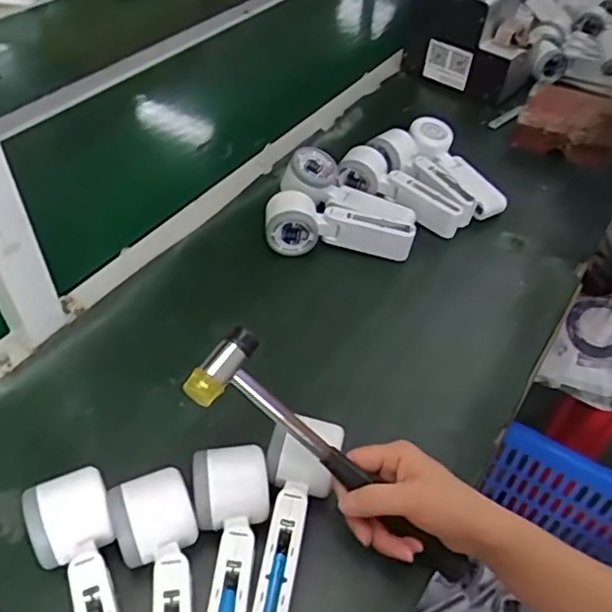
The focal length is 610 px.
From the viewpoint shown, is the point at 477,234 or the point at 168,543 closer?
the point at 168,543

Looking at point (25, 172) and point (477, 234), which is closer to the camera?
point (477, 234)

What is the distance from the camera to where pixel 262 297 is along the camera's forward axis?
665 mm

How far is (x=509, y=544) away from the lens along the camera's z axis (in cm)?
44.4

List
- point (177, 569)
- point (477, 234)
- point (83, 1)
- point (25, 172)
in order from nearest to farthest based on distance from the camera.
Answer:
1. point (177, 569)
2. point (477, 234)
3. point (83, 1)
4. point (25, 172)

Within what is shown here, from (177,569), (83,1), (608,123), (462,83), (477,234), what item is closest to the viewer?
(177,569)

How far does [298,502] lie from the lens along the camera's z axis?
1.482 ft

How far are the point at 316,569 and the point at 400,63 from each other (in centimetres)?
94.4

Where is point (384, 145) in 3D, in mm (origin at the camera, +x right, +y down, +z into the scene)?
(103, -211, 807)

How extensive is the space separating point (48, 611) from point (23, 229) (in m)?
0.292

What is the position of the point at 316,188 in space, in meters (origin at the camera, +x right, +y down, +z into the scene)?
(0.013, -0.144, 0.749)

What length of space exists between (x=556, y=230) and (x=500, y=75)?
0.391m

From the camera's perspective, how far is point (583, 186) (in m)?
0.877

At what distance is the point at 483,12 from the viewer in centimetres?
110.4

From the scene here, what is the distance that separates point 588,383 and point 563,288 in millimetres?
278

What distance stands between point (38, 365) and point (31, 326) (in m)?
0.037

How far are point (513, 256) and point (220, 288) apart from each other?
0.372 metres

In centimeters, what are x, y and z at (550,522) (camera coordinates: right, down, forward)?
(41.3, 36.6, 103.6)

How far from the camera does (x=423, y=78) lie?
1100mm

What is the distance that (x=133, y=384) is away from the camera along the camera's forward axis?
1.841 ft

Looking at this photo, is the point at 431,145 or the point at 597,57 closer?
the point at 431,145

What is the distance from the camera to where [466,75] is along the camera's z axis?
1.065 m

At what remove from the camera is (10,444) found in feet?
1.741
